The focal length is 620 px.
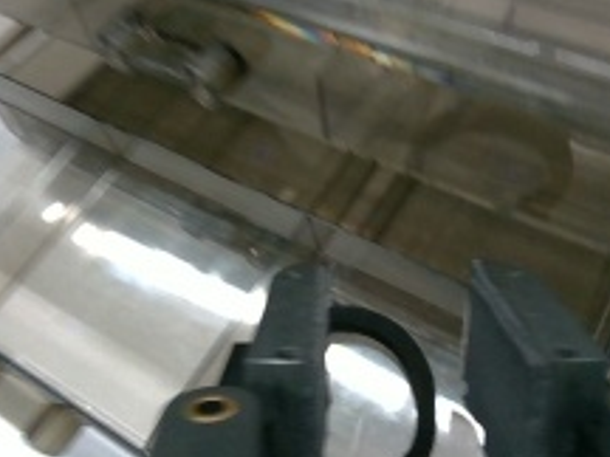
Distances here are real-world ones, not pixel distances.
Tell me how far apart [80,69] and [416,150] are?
0.182 m

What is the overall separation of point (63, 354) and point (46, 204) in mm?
65

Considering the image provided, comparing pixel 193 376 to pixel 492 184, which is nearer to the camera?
pixel 492 184

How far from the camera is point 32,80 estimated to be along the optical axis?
0.235 metres

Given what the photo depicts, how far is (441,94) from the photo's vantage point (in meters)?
0.110

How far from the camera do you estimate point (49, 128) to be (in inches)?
10.30

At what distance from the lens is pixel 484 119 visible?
0.109 metres

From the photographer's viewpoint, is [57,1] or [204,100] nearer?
[204,100]

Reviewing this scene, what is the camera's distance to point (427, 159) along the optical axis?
0.416ft

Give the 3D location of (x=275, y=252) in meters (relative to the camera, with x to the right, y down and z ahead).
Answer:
(-0.010, 0.008, 0.211)

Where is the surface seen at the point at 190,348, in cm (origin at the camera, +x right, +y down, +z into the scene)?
(-3.6, 3.8, 19.4)

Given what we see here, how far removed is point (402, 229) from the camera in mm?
205

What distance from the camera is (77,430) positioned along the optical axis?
13.5cm

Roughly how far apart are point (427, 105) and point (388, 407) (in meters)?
0.095

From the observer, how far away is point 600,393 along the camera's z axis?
0.228 ft

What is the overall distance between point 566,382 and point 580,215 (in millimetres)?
54

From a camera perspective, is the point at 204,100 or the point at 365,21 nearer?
the point at 365,21
